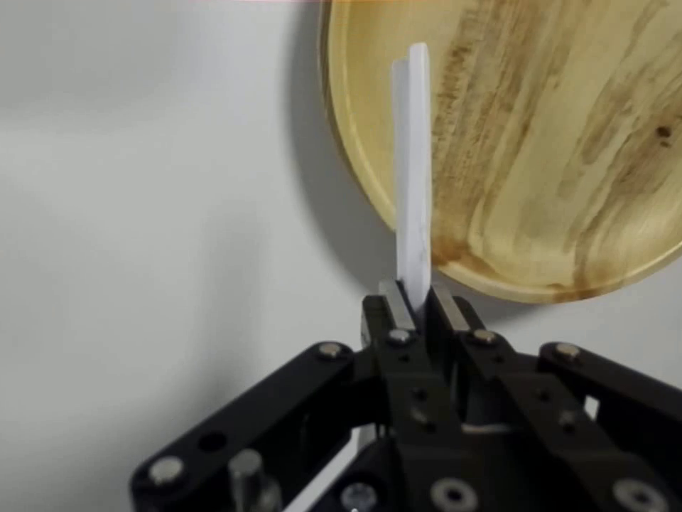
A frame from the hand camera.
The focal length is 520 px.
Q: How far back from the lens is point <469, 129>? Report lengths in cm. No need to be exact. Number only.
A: 27
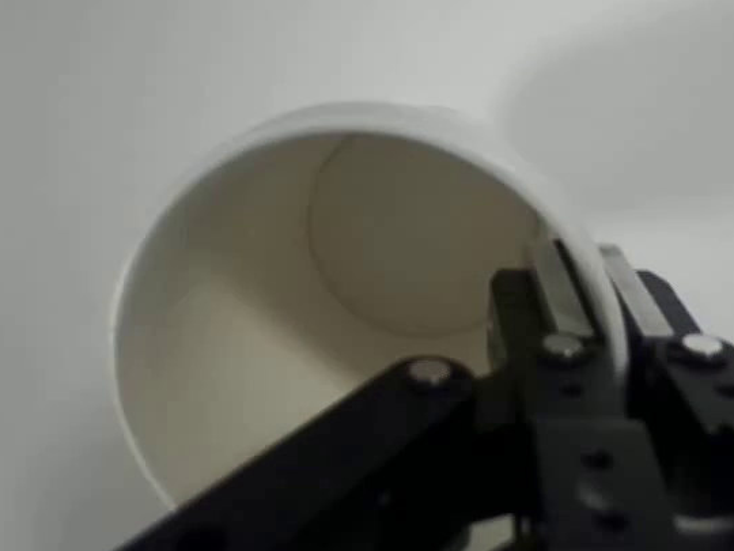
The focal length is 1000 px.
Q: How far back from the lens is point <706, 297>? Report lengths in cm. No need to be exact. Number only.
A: 29
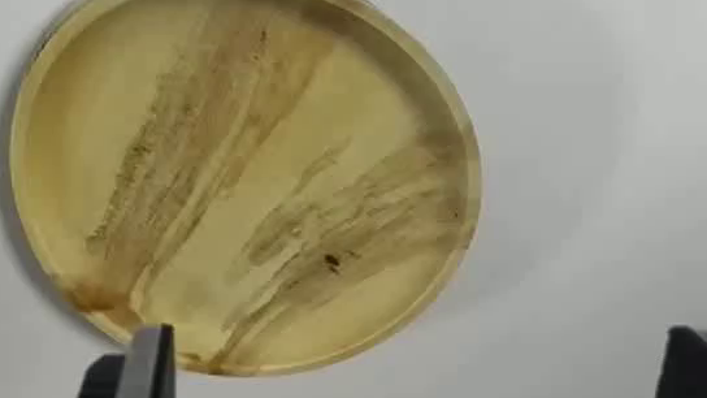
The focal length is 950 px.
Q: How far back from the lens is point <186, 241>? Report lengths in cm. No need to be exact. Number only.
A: 54
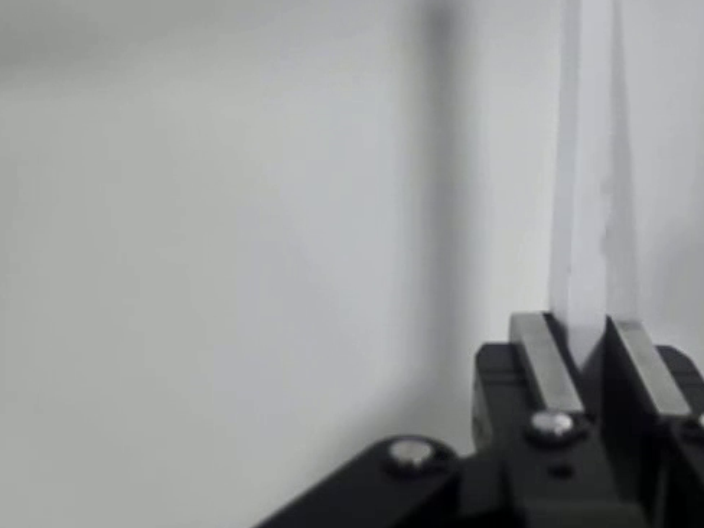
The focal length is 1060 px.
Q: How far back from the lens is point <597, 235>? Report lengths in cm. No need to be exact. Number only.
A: 16
